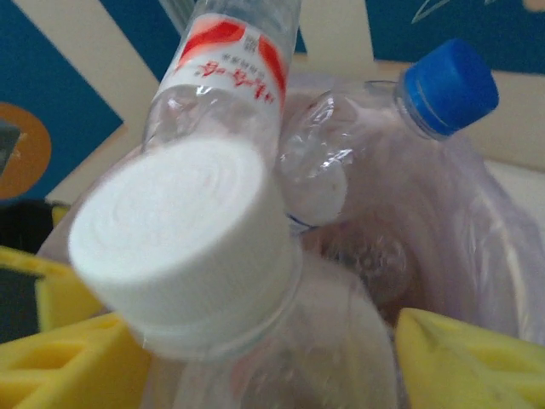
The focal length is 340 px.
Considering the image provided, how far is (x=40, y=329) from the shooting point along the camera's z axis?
6.20 inches

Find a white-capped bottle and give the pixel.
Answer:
(183, 233)

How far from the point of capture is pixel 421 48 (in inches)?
16.77

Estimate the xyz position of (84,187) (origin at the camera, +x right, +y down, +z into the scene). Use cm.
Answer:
(-36.8, -3.5, 65.8)

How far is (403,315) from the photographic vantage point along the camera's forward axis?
90mm

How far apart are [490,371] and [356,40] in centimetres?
50.3

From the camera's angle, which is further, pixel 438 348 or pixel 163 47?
pixel 163 47

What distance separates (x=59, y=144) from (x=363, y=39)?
1.781 feet

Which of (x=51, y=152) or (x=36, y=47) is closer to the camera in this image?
(x=36, y=47)

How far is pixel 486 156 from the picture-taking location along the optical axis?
0.490 meters

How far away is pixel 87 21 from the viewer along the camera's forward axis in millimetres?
565

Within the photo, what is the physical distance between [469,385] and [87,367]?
2.83 inches

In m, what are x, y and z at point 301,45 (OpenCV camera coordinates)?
(0.051, -0.267, 0.559)

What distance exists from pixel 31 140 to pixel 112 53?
21.0 centimetres

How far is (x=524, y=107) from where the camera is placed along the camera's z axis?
0.399 meters

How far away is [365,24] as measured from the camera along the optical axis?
450 mm

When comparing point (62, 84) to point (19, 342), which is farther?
point (62, 84)

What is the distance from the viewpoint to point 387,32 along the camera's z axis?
0.439 meters
